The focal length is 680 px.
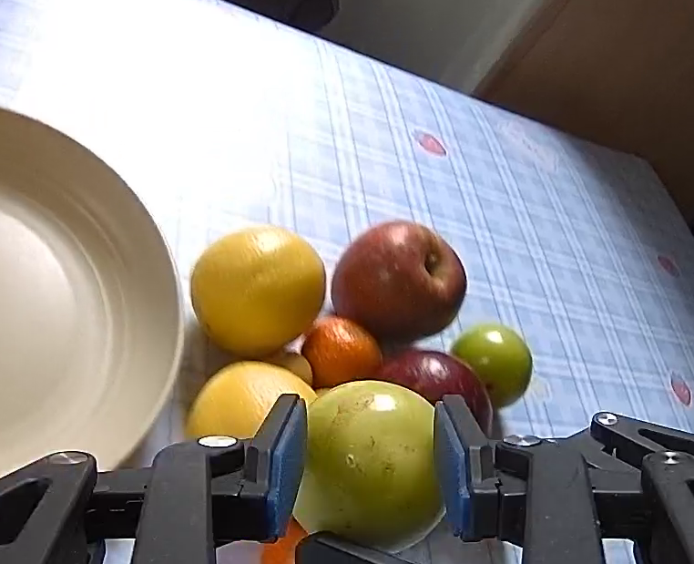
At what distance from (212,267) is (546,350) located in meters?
0.237

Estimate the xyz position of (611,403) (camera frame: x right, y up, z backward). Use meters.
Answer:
(0.172, -0.080, -0.416)

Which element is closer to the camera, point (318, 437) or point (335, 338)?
point (318, 437)

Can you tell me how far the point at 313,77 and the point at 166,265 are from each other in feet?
0.831

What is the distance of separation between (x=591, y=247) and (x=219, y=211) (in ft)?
1.048

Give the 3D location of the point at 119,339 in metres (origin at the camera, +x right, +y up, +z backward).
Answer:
(-0.092, -0.024, -0.265)

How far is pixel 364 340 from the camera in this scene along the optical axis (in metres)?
0.301

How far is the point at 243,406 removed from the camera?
0.226 m

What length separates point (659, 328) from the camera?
506mm

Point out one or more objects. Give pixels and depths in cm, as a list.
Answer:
- red apple (400, 281): 31.0 cm
- large green apple (372, 465): 14.8 cm
- blue checked cloth (17, 44): 34.7 cm
- small green apple (493, 353): 32.9 cm

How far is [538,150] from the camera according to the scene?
23.46 inches

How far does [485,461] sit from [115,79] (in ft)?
1.108

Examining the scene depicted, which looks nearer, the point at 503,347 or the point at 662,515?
the point at 662,515

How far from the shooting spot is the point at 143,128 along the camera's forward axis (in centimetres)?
35.8

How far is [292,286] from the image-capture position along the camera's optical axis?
27.4cm

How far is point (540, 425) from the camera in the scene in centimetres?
37.2

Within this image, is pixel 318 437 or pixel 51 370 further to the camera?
pixel 51 370

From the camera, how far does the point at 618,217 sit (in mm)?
591
